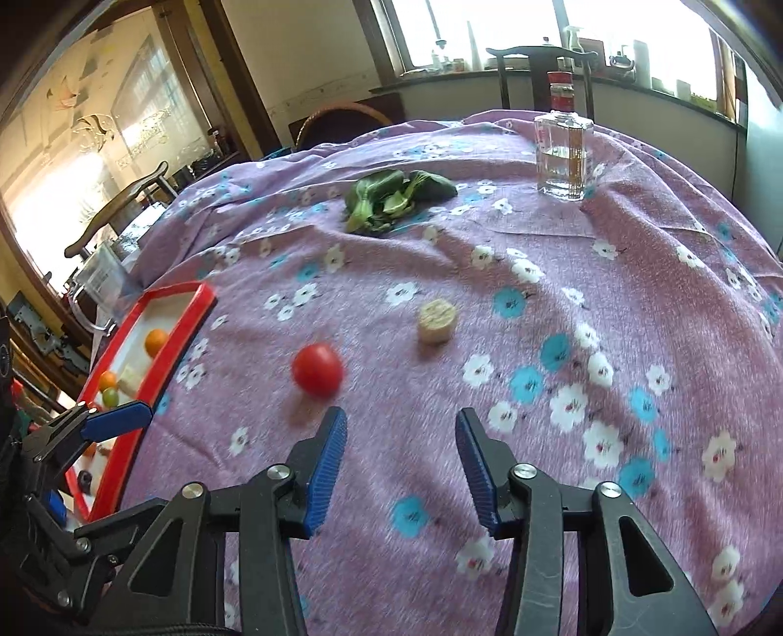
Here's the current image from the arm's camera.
Placing a thin print of this photo face down on a lightbox and looking down through the paper, which side would the red-rimmed white tray near (191, 307) appear on: left or right?
right
If the image is split into two equal columns numbered 0 and 1 from the right, which holds the red-rimmed white tray near (191, 307), column 0 or column 1?
column 1
